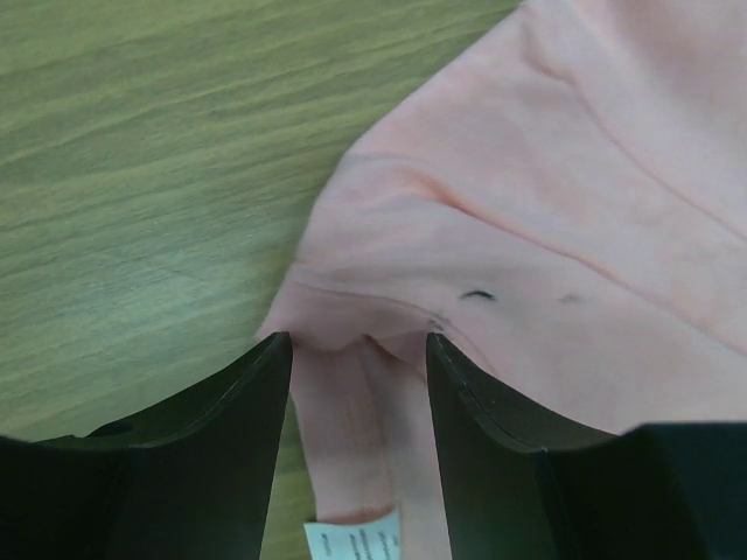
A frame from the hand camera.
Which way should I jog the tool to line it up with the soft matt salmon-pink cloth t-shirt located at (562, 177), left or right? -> Right, that's it.
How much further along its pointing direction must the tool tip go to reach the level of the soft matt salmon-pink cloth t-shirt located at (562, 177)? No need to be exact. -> 0.05 metres.
